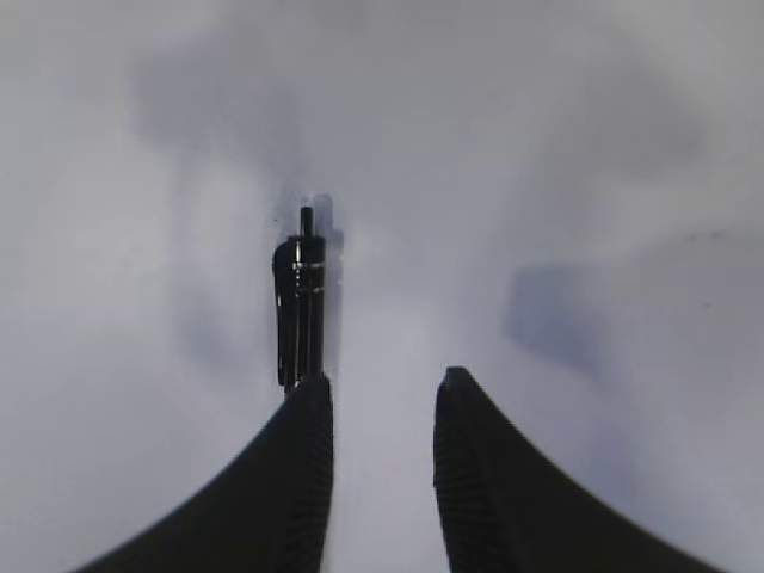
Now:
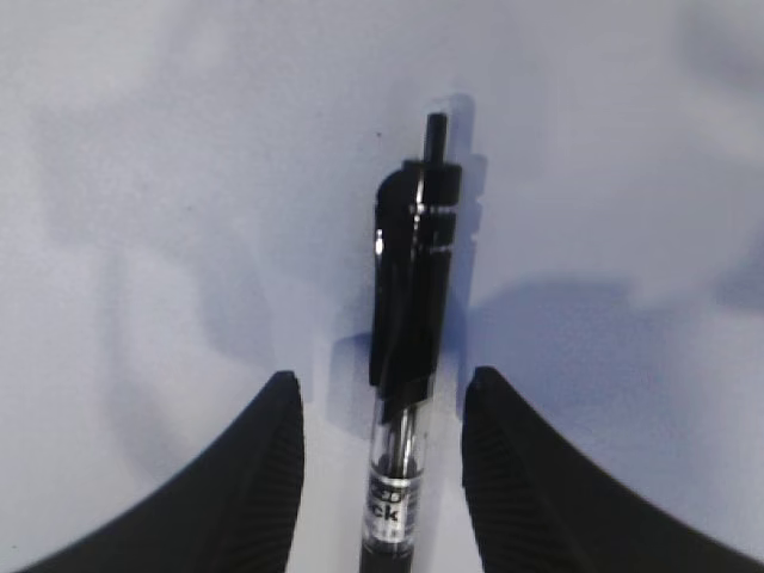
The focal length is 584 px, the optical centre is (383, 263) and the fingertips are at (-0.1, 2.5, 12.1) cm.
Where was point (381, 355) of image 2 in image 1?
[281, 361]
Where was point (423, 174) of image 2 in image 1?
[299, 244]
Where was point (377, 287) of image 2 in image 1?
[278, 317]
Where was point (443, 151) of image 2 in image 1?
[312, 229]
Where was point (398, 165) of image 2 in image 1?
[285, 239]
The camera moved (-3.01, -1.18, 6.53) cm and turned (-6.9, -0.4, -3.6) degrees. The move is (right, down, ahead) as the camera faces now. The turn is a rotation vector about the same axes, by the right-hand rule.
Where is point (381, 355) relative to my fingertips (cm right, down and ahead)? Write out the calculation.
Match in image 1: (281, 361)
Lens distortion: small
With the camera's turn undone = (281, 361) rotated by (6.9, 0.4, 3.6) degrees = (283, 283)
Disparity in x = 283 - 381 = -98 px
Pixels from centre = 283 - 383 = -100 px
Depth = (focal length * move right - pixels from centre * move ahead) / disparity = (584 * (-3.01) - (-100) * 6.53) / (-98) = (-1757.84 - (-653)) / (-98) = -1104.84 / (-98) = 11.3 cm
Right of the camera = (x - centre x) * depth / focal length = (381 - 383) * 11.3 / 584 = 0.0 cm
Down from the camera = (y - centre y) * depth / focal length = (355 - 263) * 11.3 / 584 = 1.8 cm
Offset = (right, down, depth) - fingertips = (0.0, 1.8, 11.3) - (-0.1, 2.5, 12.1) = (0.1, -0.7, -0.8) cm
Would closing now pinch that exact spot? maybe
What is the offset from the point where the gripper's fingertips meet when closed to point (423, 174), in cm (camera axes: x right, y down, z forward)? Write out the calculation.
Match in image 1: (299, 244)
Lens distortion: small
With the camera's turn undone = (299, 244) rotated by (6.9, 0.4, 3.6) degrees = (306, 168)
Disparity in x = 306 - 423 = -117 px
Pixels from centre = 306 - 383 = -77 px
Depth = (focal length * move right - pixels from centre * move ahead) / disparity = (584 * (-3.01) - (-77) * 6.53) / (-117) = (-1757.84 - (-502.81)) / (-117) = -1255.03 / (-117) = 10.7 cm
Right of the camera = (x - centre x) * depth / focal length = (423 - 383) * 10.7 / 584 = 0.7 cm
Down from the camera = (y - centre y) * depth / focal length = (174 - 263) * 10.7 / 584 = -1.6 cm
Offset = (right, down, depth) - fingertips = (0.7, -1.6, 10.7) - (-0.1, 2.5, 12.1) = (0.8, -4.1, -1.4) cm
Would closing now pinch that exact spot? no
